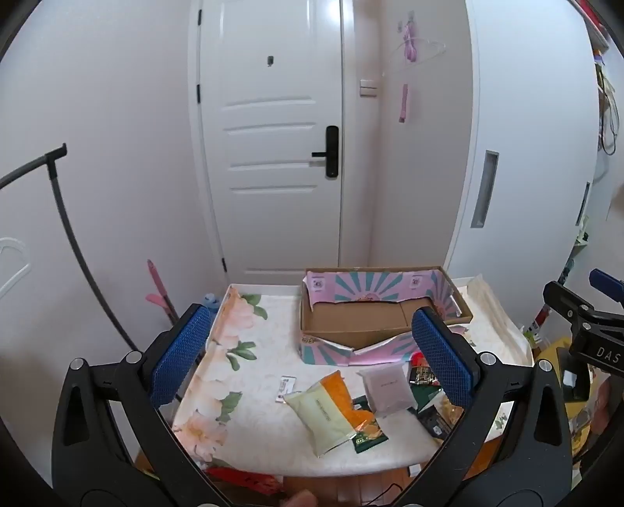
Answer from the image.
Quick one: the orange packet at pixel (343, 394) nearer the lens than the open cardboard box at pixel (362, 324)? Yes.
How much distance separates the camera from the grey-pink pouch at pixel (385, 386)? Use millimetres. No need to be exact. 324 mm.
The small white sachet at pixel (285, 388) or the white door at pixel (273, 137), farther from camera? The white door.
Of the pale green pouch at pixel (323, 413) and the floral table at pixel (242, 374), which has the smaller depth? The pale green pouch.
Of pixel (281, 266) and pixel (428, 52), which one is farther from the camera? Pixel (281, 266).
